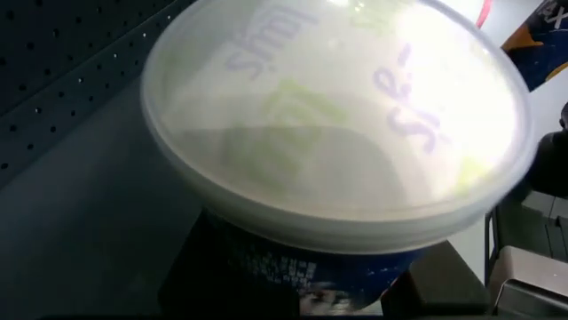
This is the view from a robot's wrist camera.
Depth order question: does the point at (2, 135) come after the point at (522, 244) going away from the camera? No
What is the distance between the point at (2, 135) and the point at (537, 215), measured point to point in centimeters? Approx. 65.1 centimeters
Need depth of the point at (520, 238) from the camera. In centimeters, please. Approx. 41.2 centimeters
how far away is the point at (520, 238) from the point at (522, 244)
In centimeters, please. Approx. 0.8 centimeters
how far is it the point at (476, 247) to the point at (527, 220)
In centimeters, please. Approx. 8.6 centimeters
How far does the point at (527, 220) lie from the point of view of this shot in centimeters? Approx. 43.1 centimeters
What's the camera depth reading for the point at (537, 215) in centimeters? Approx. 43.7 centimeters
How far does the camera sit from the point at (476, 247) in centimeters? Approx. 43.4 centimeters
